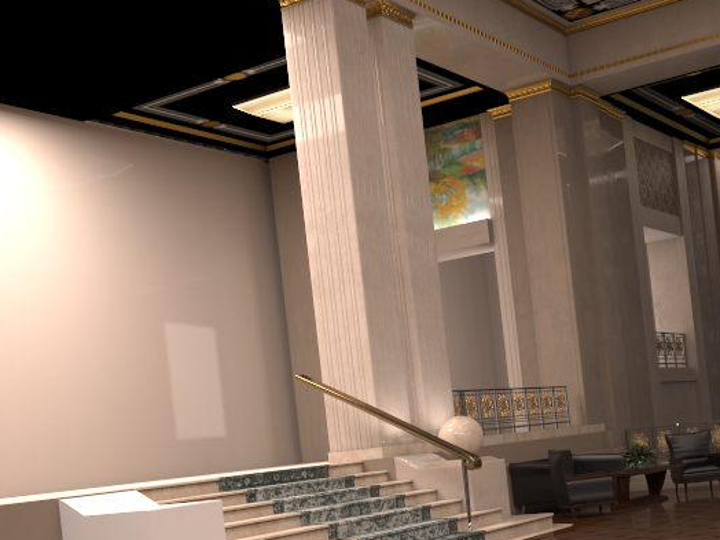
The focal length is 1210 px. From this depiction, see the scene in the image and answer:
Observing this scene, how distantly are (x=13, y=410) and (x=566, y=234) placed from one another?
846 centimetres

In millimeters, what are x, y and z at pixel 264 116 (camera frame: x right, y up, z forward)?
(-1444, 2300, 19057)

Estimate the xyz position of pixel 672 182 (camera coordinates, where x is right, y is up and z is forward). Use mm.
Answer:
(5914, 1642, 23219)

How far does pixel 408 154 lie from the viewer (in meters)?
15.0

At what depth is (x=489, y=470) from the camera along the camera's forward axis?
42.8ft

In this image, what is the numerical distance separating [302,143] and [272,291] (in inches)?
301

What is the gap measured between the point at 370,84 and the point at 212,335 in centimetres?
688

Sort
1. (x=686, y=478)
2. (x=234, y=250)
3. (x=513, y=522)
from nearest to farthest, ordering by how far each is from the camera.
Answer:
(x=513, y=522), (x=686, y=478), (x=234, y=250)

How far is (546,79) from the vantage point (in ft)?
61.8

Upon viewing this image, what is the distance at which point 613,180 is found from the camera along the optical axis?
66.8ft

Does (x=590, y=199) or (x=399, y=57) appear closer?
(x=399, y=57)

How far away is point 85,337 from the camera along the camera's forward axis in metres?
17.7

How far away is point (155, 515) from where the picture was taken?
875 centimetres

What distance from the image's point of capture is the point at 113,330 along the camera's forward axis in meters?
18.2

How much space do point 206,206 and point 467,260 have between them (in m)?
8.85

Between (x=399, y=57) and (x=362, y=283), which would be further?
(x=399, y=57)

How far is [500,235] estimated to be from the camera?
20.0 meters

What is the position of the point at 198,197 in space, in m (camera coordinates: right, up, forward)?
(-2.64, 1.16, 20.39)

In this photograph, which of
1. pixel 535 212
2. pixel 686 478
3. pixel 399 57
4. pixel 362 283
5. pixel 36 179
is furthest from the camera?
pixel 535 212

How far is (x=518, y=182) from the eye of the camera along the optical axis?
1906cm

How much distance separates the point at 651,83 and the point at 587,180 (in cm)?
194

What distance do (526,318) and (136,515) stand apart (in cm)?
1170

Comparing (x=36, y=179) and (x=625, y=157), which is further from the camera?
(x=625, y=157)
